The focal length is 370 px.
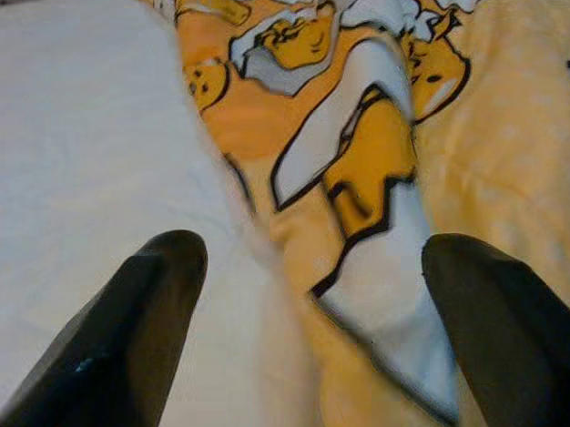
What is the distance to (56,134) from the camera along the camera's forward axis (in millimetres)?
402

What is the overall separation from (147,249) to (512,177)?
0.220 m

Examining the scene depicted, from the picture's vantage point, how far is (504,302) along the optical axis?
68mm

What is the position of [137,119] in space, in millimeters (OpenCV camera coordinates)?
(-156, -100, 392)

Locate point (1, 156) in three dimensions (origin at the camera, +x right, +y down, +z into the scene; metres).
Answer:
(-0.302, -0.061, 0.391)

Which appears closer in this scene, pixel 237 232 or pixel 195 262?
pixel 195 262

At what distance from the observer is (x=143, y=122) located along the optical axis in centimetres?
38.6

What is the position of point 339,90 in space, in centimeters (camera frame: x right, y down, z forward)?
(4.2, -9.4, 28.1)

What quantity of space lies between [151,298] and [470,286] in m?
0.067

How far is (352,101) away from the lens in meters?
0.246

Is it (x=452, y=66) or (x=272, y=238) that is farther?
(x=452, y=66)

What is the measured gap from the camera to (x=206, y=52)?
42.7cm

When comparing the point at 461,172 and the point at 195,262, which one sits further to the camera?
the point at 461,172

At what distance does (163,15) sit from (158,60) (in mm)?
168

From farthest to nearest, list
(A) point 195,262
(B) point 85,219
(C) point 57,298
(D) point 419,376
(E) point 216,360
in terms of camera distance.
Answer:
(B) point 85,219 > (C) point 57,298 > (E) point 216,360 > (D) point 419,376 > (A) point 195,262

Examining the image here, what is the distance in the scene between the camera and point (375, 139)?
206 mm

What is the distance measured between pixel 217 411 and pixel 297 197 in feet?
0.425

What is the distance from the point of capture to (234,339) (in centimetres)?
21.4

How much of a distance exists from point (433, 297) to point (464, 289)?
0.018 meters

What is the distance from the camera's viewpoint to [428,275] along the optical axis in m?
0.103

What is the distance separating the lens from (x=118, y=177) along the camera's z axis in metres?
0.331

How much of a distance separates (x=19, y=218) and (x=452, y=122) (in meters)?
0.365

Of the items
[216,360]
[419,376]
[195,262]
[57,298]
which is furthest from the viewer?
[57,298]
